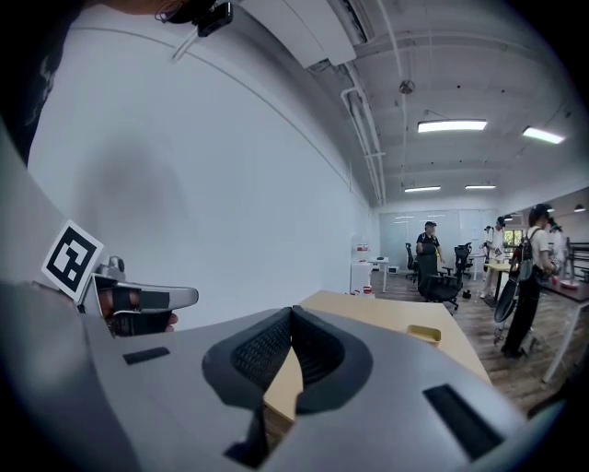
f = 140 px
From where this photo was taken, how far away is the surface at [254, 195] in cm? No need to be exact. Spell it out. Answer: Sixty-six centimetres
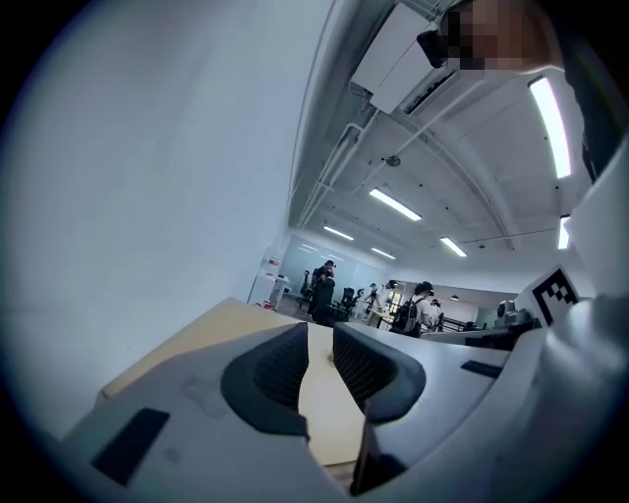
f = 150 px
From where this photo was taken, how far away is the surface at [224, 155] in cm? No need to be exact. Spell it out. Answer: Thirty-six centimetres
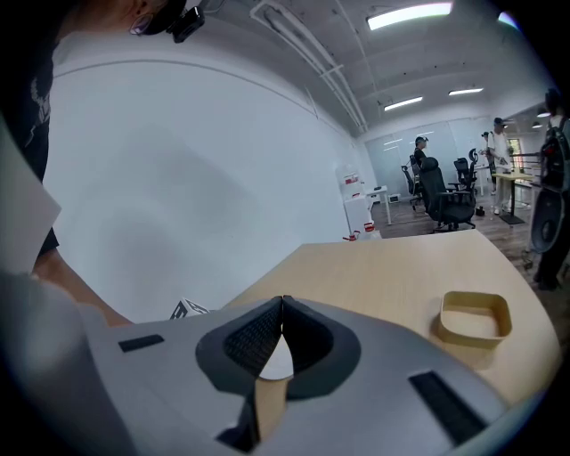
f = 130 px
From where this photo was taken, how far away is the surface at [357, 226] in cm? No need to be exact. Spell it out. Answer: One hundred sixty-nine centimetres
